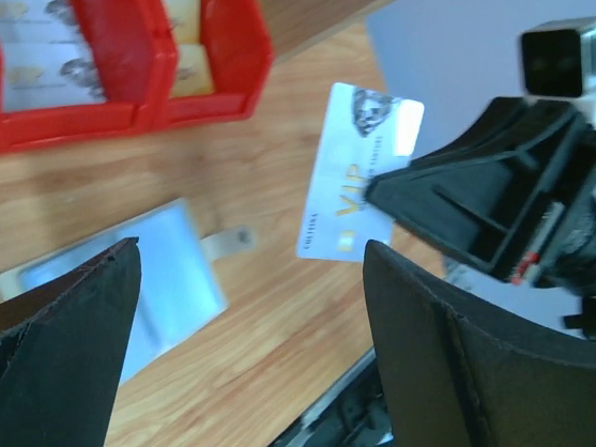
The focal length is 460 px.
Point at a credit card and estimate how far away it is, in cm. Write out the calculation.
Location: (370, 128)
Edges: (339, 260), (379, 93)
Span in the image = √((379 - 339)² + (260 - 93)²) = 172 px
Physical span ≈ 8.4 cm
Depth = focal length · physical span / span in the image = 460 · 8.4 / 172 = 22.5 cm
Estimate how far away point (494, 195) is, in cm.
24.9
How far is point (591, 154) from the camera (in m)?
0.241
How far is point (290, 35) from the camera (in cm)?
50.6
